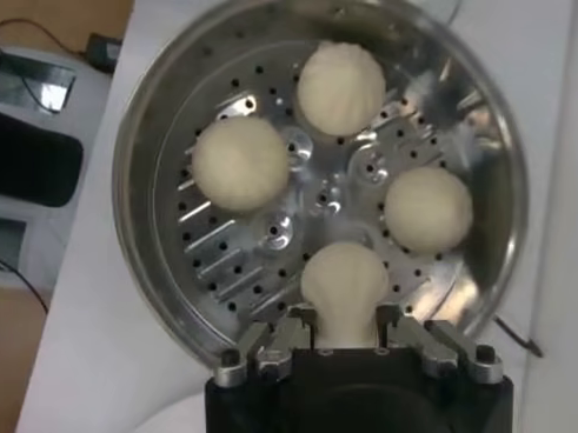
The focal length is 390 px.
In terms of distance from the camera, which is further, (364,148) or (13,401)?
(13,401)

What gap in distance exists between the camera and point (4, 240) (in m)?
0.955

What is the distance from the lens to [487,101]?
0.974 ft

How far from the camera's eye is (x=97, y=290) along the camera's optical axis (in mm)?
465

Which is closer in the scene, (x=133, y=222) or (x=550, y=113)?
(x=133, y=222)

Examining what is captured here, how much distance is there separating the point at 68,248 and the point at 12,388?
0.904 m

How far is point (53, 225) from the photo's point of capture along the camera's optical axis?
937 millimetres

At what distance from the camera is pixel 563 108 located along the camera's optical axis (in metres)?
0.524

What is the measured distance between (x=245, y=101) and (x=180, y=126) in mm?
59

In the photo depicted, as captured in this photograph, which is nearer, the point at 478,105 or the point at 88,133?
the point at 478,105

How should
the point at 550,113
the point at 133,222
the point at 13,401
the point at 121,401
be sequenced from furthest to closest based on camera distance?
1. the point at 13,401
2. the point at 550,113
3. the point at 121,401
4. the point at 133,222

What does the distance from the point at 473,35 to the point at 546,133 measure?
173mm

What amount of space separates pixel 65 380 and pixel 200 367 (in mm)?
146

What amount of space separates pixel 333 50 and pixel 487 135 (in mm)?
147

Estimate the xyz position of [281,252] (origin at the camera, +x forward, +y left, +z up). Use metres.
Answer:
(0.340, 0.005, -0.031)

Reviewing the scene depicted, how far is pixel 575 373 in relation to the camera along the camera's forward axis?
45.9cm

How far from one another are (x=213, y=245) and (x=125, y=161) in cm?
10.0

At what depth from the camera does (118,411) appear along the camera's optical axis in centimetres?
44.9

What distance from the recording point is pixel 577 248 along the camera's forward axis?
0.472 m

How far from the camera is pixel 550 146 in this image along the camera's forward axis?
51.5 centimetres

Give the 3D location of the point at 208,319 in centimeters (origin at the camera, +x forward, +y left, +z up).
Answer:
(32.7, 6.5, -8.5)

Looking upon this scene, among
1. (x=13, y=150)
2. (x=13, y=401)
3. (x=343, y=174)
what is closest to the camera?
(x=343, y=174)

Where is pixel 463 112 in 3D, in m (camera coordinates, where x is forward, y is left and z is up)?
(0.320, -0.149, 0.089)
